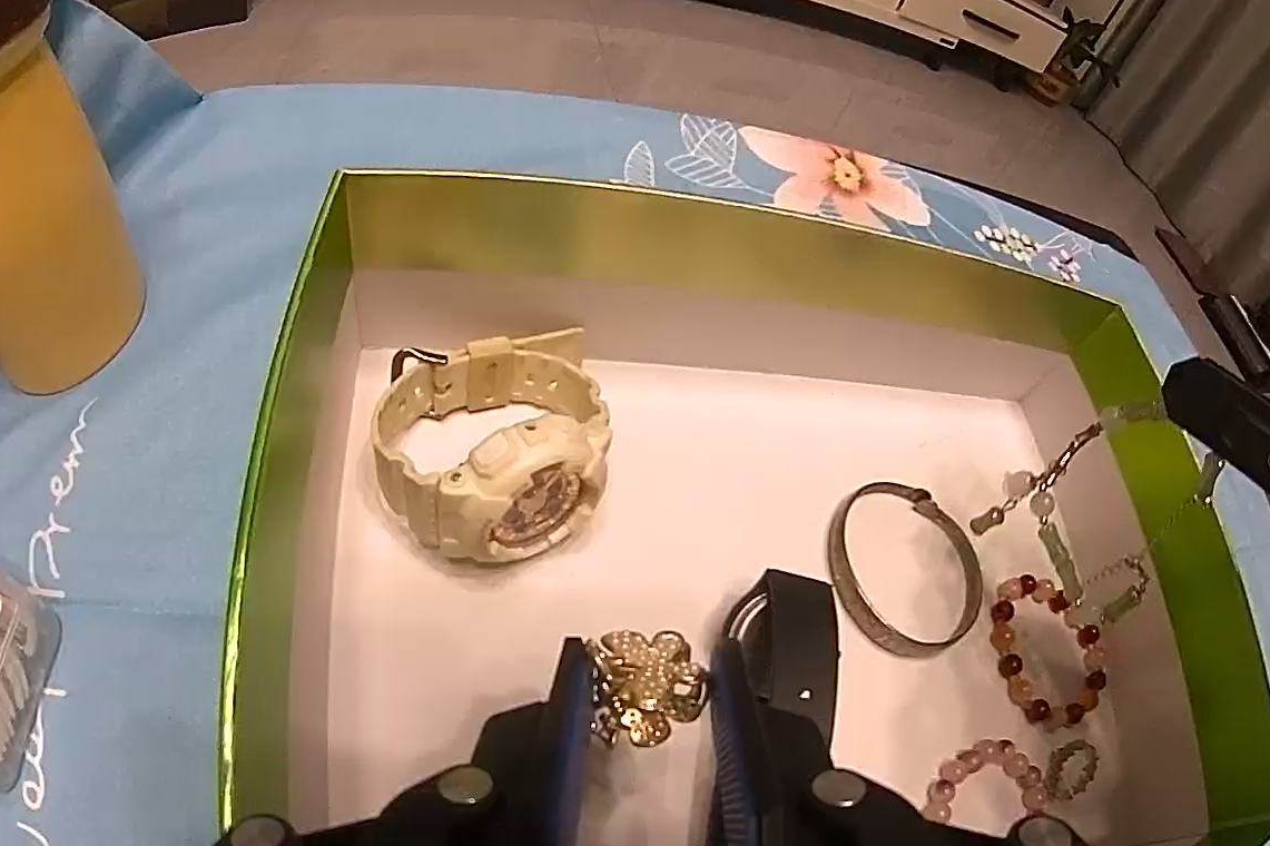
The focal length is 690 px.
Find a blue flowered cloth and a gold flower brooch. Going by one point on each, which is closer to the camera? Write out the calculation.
Blue flowered cloth: pixel (147, 501), depth ≈ 16.3 cm
Gold flower brooch: pixel (648, 701), depth ≈ 12.0 cm
Comparison: 12.0 < 16.3
Answer: gold flower brooch
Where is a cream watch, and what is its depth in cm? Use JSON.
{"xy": [486, 468], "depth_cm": 15.2}
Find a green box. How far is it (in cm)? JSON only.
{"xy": [281, 401], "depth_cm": 11.8}
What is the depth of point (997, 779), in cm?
18.6
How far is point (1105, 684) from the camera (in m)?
0.208
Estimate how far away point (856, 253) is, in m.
0.188
